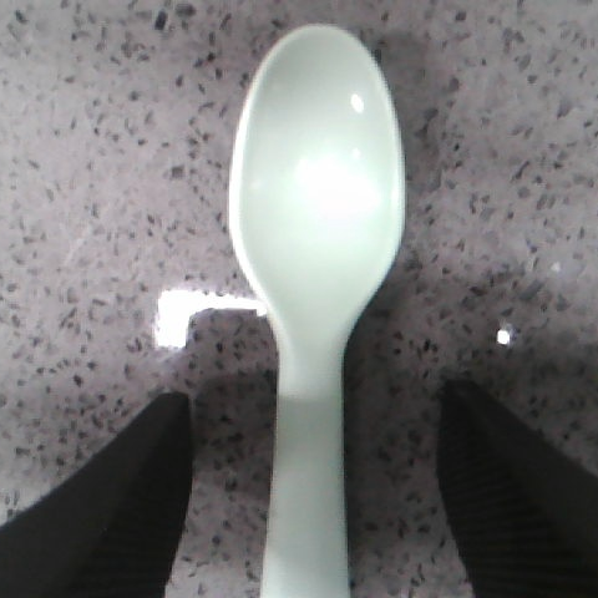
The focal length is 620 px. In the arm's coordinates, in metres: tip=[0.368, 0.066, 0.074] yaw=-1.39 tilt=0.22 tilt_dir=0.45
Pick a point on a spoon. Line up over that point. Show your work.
Spoon: at (318, 180)
Where the gripper would land: (314, 426)
Error right in the image: about 0.000 m
Error up in the image: about 0.048 m
Image right, in the arm's axes = (cos(yaw), sin(yaw)) = (cos(-1.39), sin(-1.39)) = (0.180, -0.984)
Image up, in the arm's axes = (-sin(yaw), cos(yaw)) = (0.984, 0.180)
Move = error right * image right + error up * image up = 0.000 * (0.180, -0.984) + 0.048 * (0.984, 0.180) = (0.047, 0.009) m
Target = tip + move = (0.368, 0.066) + (0.047, 0.009) = (0.415, 0.075) m
Distance to move = sqrt(0.047^2 + 0.009^2) = 0.048 m
Already lined up (within 0.02 m)? 0.048 >= 0.02, so no
